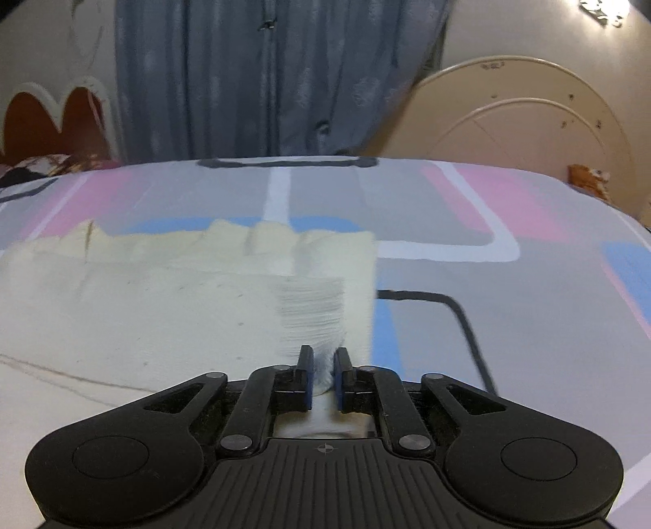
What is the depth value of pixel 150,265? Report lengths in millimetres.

214 millimetres

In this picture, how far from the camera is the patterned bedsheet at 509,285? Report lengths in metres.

0.215 metres

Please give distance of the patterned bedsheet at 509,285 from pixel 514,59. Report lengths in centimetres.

128.9 centimetres

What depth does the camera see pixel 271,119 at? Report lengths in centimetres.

103.5 centimetres

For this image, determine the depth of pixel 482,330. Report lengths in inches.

7.2 inches

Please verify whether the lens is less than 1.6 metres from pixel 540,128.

Yes

